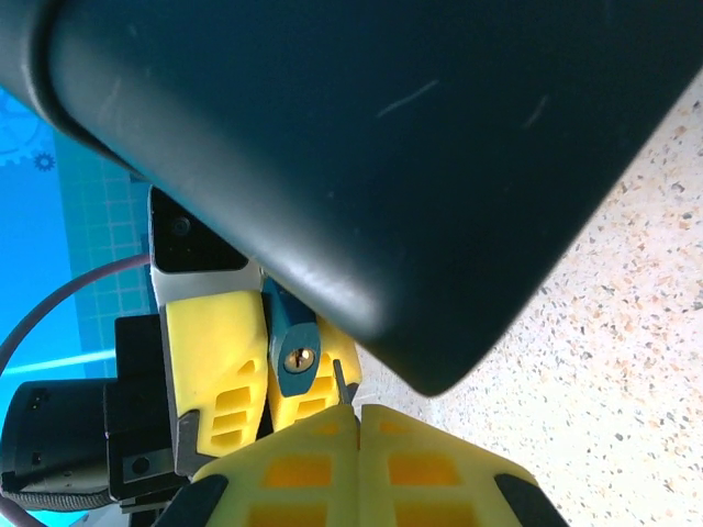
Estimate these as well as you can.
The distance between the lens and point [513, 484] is 61 millimeters.
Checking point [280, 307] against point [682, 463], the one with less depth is point [280, 307].
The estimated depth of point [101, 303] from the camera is 709 millimeters.
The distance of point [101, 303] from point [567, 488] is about 721 millimeters.
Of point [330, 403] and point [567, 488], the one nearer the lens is point [330, 403].
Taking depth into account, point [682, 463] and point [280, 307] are 167 millimeters apart.
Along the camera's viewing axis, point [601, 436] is 199 millimeters out.
